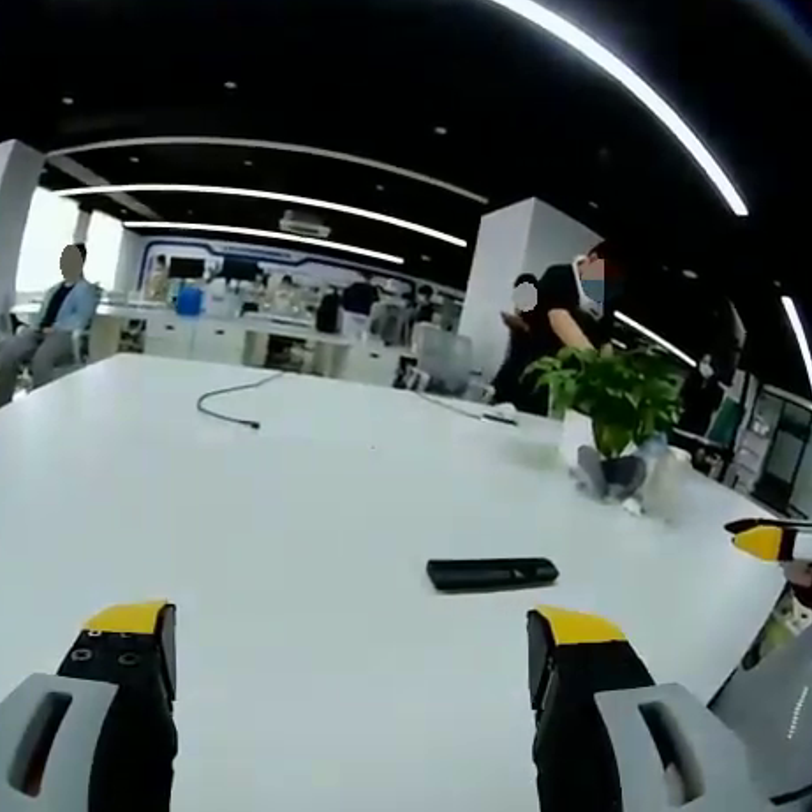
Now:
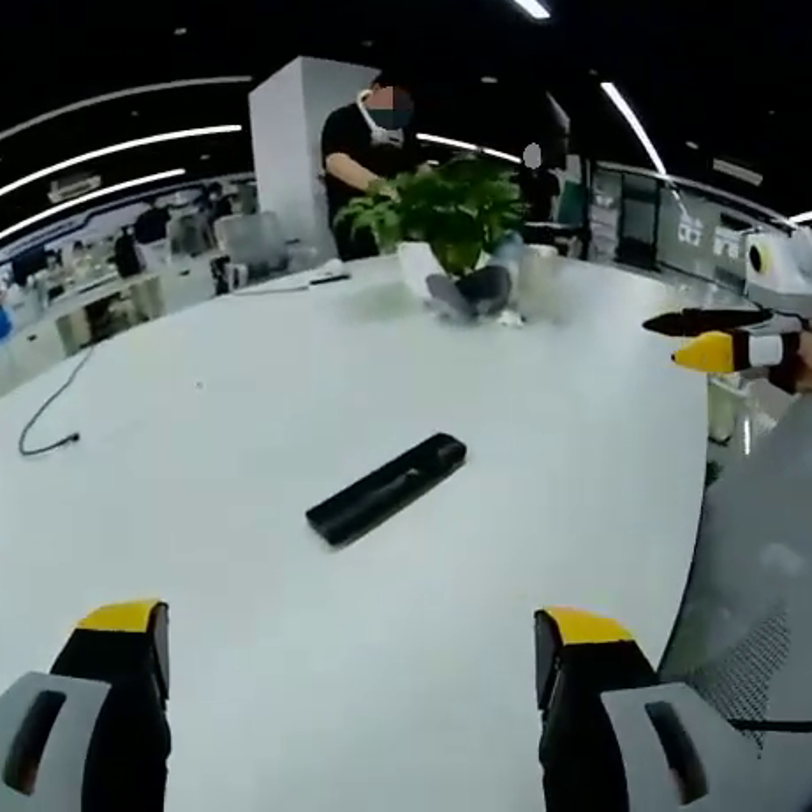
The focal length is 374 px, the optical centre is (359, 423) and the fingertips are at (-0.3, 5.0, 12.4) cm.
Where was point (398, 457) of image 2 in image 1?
[509, 559]
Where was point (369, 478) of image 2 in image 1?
[483, 561]
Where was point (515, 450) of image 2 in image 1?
[594, 594]
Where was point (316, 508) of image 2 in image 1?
[437, 561]
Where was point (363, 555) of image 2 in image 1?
[459, 610]
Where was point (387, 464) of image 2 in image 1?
[499, 559]
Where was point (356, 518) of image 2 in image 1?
[463, 581]
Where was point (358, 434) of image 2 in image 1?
[484, 534]
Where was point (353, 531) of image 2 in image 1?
[457, 588]
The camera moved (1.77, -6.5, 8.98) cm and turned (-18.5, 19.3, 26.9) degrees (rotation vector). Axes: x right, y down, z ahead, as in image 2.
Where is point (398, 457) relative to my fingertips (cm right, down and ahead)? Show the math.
Match in image 1: (509, 559)
Lens distortion: too large to triangulate
Depth: about 32.7 cm
Right of the camera = (x - centre x) * depth / focal length = (398 - 359) * 32.7 / 374 = 3.4 cm
Down from the camera = (y - centre y) * depth / focal length = (457 - 423) * 32.7 / 374 = 3.0 cm
From the fingertips = (right, down, depth) - fingertips = (3.4, 3.0, 32.7) - (-0.3, 5.0, 12.4) = (3.7, -2.0, 20.3) cm
Between the fingers? no
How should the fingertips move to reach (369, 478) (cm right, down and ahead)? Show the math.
Match in image 1: (483, 561)
Lens distortion: too large to triangulate
Depth: about 30.6 cm
Right of the camera = (x - centre x) * depth / focal length = (369 - 359) * 30.6 / 374 = 0.8 cm
Down from the camera = (y - centre y) * depth / focal length = (478 - 423) * 30.6 / 374 = 4.5 cm
From the fingertips = (right, down, depth) - fingertips = (0.8, 4.5, 30.6) - (-0.3, 5.0, 12.4) = (1.1, -0.5, 18.2) cm
Between the fingers? no
